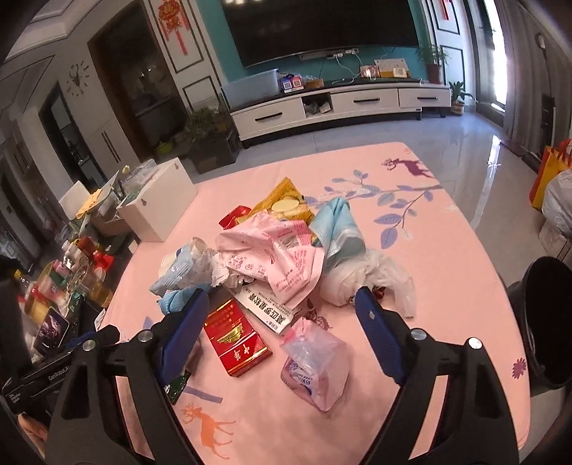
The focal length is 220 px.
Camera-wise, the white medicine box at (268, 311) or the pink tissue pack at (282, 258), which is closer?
the pink tissue pack
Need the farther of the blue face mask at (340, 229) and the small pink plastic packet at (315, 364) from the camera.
the blue face mask
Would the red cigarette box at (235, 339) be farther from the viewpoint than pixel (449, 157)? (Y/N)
N
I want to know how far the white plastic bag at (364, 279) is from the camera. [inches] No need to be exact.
around 8in
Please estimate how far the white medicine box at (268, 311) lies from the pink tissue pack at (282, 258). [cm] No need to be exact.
around 8cm
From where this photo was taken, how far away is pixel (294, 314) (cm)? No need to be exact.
around 24cm
